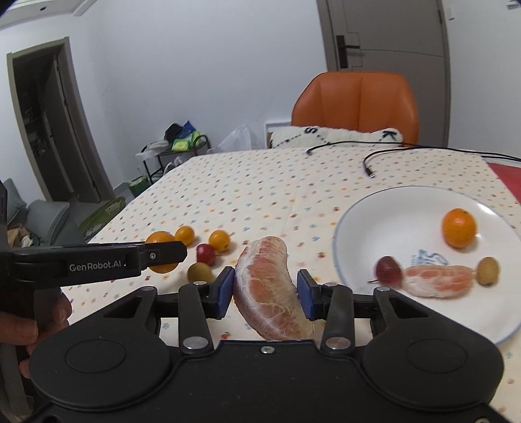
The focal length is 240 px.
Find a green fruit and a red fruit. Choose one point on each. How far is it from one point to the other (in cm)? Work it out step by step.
Green fruit: at (199, 272), depth ≈ 22.4 cm
Red fruit: at (206, 254), depth ≈ 24.9 cm
Difference across the image ≈ 1.4 cm
Depth difference = 24.9 - 22.4 = 2.5 cm
Straight-line distance = sqrt(difference across the image^2 + depth difference^2) = sqrt(1.4^2 + 2.5^2) = 2.9 cm
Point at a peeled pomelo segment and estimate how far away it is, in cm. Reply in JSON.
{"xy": [269, 286], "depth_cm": 11.3}
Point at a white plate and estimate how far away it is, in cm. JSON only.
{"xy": [374, 208], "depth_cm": 24.5}
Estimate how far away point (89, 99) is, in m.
1.892
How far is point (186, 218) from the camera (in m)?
0.353
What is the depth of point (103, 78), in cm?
177.5
